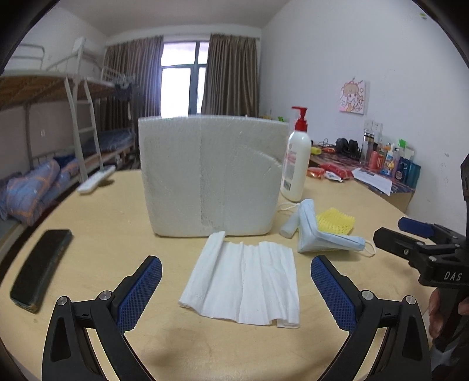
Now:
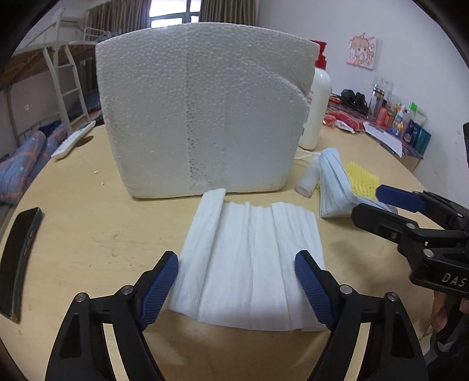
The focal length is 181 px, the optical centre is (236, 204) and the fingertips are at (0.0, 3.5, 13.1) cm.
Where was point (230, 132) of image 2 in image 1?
[228, 192]
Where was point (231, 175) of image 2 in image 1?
[229, 223]
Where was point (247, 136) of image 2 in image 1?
[239, 195]
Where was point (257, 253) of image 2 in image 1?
[246, 273]
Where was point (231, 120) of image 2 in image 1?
[229, 184]
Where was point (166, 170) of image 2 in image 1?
[183, 216]
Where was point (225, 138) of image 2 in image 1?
[225, 196]
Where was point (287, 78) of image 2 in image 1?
[266, 153]
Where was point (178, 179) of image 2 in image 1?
[192, 224]
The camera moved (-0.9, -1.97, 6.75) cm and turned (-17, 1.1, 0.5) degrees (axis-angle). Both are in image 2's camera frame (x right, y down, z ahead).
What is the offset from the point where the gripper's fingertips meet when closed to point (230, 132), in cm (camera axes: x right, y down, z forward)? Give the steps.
In image 1: (228, 192)
Lens distortion: small
With the camera's turn undone = (228, 192) rotated by (17, -1.1, -0.5) degrees = (223, 135)
Shift in x = 223 - 230 = -7 px, too small to triangulate
Depth by eye ≈ 13.9 cm
Right of the camera ≈ -0.5 cm
Down from the camera ≈ -5.8 cm
Offset = (right, down, depth) - fingertips = (-0.5, -5.8, 13.9) - (0.0, 3.5, 13.1) = (-0.5, -9.3, 0.8) cm
If I closed now, would that point be between the fingertips? no
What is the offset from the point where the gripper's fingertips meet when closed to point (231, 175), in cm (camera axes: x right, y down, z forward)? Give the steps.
In image 1: (229, 223)
Lens distortion: small
With the camera's turn undone = (229, 223) rotated by (17, -1.1, -0.5) degrees = (225, 169)
Shift in x = 225 - 231 = -6 px, too small to triangulate
Depth by eye ≈ 17.2 cm
Right of the camera = (x - centre x) · depth / focal length = (231 - 236) · 17.2 / 181 = -0.5 cm
Down from the camera = (y - centre y) · depth / focal length = (175 - 204) · 17.2 / 181 = -2.8 cm
Offset = (right, down, depth) - fingertips = (-0.5, -2.8, 17.2) - (0.0, 3.5, 13.1) = (-0.5, -6.3, 4.1) cm
If I closed now, would that point be between the fingertips? no
